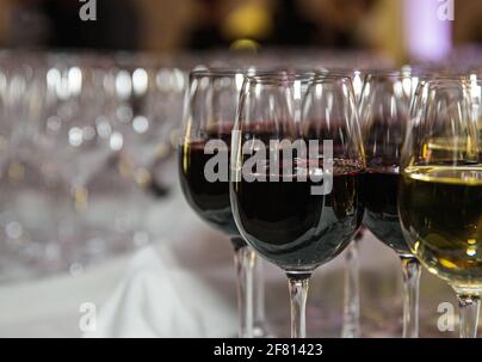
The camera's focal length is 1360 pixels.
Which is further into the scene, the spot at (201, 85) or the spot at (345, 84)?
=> the spot at (201, 85)
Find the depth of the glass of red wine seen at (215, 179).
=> 787mm
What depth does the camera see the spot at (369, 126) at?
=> 768mm
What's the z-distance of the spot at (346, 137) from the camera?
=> 706mm
